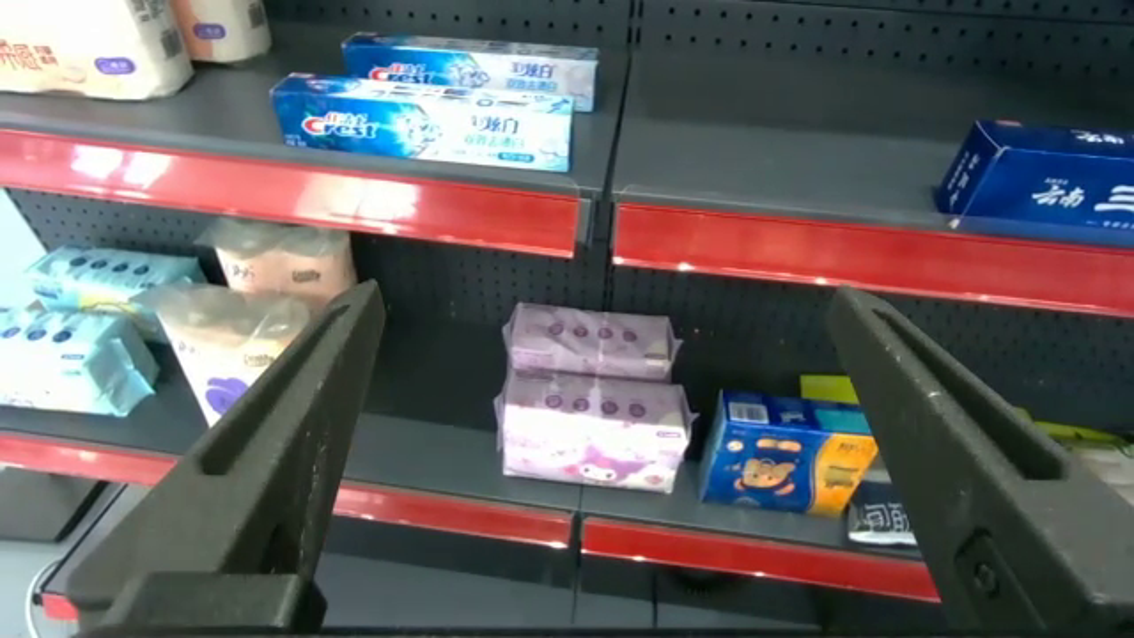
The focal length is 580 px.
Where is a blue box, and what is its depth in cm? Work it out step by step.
Location: (344, 114)
Edges: (275, 109), (568, 134)
Span in the image = sqrt((568 - 275)^2 + (134 - 109)^2) = 294 px
Real span: about 19.5 cm
Depth = focal length * real span / span in the image = 580 * 19.5 / 294 = 38.5 cm
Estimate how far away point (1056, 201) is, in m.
0.337
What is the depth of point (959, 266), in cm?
35.9
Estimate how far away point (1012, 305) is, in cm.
36.6
